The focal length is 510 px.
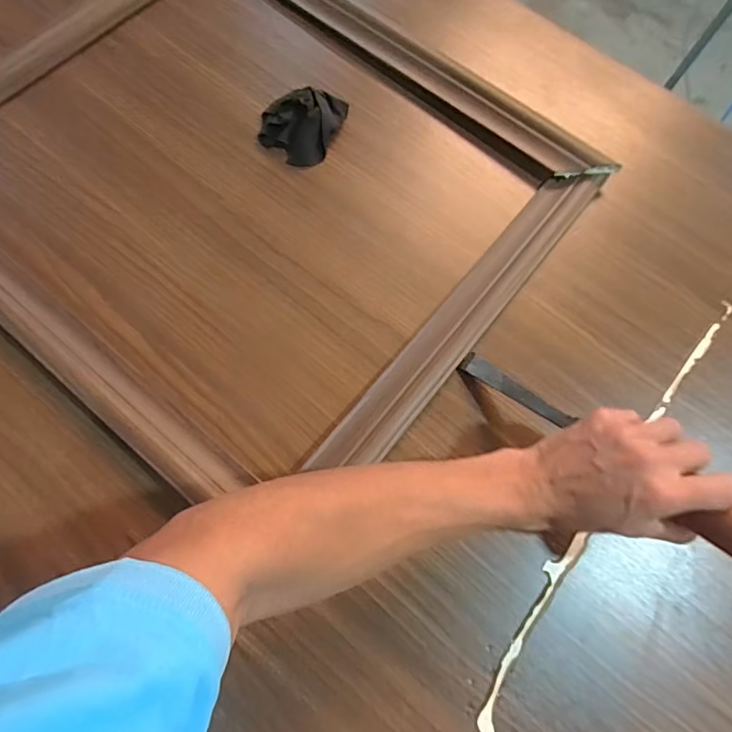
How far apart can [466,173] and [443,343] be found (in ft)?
0.697

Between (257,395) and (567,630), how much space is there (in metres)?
0.315

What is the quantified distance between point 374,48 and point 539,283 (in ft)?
1.135

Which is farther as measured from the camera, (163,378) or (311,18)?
(311,18)

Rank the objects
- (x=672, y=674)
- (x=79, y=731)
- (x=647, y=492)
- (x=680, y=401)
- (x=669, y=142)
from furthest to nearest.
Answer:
(x=669, y=142) > (x=680, y=401) > (x=672, y=674) > (x=647, y=492) > (x=79, y=731)

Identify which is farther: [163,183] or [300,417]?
[163,183]

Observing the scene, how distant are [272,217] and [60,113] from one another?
0.268 m

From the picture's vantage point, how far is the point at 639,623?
0.414 metres

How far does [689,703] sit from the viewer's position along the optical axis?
40.1 centimetres

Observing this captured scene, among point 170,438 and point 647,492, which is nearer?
point 647,492

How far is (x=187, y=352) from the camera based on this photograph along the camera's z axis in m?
0.456

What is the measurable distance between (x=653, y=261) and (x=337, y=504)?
17.48 inches

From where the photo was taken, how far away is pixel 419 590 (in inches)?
16.07

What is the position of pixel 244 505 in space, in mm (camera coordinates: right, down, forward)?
(-63, 72, 262)

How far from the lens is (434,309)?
19.05 inches

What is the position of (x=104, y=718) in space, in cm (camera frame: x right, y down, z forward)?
(-8.0, 10.7, 15.5)

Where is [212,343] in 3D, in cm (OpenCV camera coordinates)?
(-14.2, -2.1, 46.3)

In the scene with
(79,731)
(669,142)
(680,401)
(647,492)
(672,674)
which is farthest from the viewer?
(669,142)

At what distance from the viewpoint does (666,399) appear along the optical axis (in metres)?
0.475

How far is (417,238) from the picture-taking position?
0.512 m

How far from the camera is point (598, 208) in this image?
54.3 cm

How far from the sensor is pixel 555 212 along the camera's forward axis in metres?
0.527

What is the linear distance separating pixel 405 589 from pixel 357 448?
0.116 m
